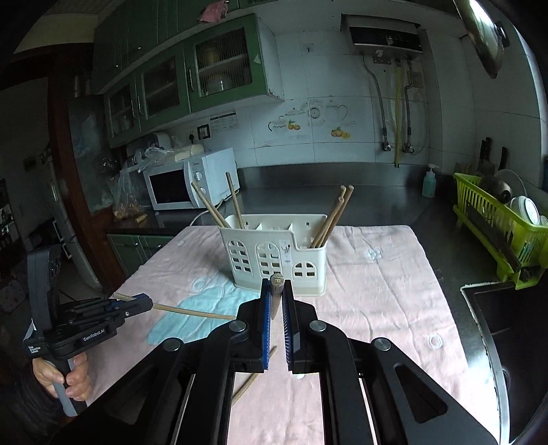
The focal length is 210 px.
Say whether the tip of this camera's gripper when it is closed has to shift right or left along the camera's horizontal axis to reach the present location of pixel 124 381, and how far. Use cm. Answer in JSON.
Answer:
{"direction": "left", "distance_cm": 4.9}

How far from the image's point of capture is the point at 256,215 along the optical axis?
0.412 meters

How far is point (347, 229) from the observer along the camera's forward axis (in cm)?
59.6

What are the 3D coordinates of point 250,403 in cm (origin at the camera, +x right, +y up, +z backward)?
(-3.1, -23.2, -21.8)

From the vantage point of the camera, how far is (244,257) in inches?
15.47

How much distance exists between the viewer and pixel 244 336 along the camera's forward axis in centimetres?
7.4

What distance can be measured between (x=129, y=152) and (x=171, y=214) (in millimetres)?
669

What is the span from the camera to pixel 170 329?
1.132ft

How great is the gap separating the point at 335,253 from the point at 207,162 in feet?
2.244

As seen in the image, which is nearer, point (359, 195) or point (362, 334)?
point (362, 334)

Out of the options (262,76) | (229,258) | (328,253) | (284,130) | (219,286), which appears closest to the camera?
(229,258)

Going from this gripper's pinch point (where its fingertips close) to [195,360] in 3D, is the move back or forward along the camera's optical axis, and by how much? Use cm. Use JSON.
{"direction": "back", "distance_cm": 6.5}

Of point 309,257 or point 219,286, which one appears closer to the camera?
point 309,257

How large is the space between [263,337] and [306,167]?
3.615 ft

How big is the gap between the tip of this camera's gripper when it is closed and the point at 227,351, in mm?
68

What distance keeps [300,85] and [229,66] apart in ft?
1.236

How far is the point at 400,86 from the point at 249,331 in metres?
1.168

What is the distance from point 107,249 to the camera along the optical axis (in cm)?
106.9

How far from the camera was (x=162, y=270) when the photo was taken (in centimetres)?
52.8

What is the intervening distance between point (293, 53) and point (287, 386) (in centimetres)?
128.4

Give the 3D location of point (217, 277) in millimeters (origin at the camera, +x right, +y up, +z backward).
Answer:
(-132, -105, -480)

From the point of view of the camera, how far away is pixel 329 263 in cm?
47.4

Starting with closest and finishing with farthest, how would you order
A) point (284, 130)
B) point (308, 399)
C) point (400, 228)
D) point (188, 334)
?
point (308, 399) < point (188, 334) < point (400, 228) < point (284, 130)

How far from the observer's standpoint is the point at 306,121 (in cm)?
98.5

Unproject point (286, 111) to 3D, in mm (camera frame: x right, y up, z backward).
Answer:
(68, 644, -983)

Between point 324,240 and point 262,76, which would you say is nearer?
point 324,240

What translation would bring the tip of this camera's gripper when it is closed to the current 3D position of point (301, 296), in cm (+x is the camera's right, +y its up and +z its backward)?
(5.4, -8.6, -26.5)
